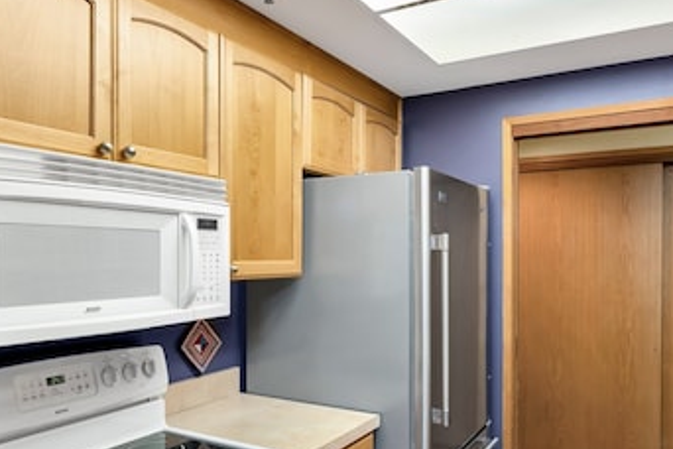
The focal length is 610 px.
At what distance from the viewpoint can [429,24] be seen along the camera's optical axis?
2.19 metres

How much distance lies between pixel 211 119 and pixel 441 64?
45.5 inches

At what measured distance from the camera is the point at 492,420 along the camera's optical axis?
8.88 ft

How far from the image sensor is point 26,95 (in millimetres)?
1276

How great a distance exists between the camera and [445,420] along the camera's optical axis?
6.91ft

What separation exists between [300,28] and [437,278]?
990 mm

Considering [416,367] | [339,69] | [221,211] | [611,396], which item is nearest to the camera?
[221,211]

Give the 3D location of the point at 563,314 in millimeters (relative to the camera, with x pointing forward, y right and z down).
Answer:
(3823, 1424, 567)

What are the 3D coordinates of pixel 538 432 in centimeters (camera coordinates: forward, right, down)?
(388, 129, 134)

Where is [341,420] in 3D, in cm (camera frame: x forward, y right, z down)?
(196, 1, 64)

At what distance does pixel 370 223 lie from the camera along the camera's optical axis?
6.88 feet

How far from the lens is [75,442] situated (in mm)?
1568

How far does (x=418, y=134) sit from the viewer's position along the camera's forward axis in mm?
3012

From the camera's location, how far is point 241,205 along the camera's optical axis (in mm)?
1887

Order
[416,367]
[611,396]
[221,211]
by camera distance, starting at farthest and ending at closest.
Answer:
[611,396]
[416,367]
[221,211]

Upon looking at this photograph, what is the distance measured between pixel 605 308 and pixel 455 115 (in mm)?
1685

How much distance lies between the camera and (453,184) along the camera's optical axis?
7.41ft

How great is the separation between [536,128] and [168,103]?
68.5 inches

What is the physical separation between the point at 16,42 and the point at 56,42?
0.09 meters

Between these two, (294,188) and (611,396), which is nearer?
(294,188)

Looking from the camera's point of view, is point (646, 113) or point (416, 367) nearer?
point (416, 367)

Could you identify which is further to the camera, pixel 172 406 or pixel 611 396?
pixel 611 396

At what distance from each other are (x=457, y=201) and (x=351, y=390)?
0.80 m
